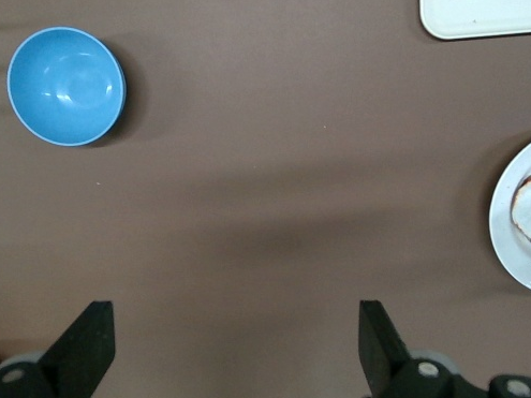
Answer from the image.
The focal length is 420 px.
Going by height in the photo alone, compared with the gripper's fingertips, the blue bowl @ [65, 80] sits higher.
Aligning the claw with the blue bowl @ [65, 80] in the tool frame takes 23.5 centimetres left and 12.0 centimetres up.
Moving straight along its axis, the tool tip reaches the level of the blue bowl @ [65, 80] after 35.7 centimetres.
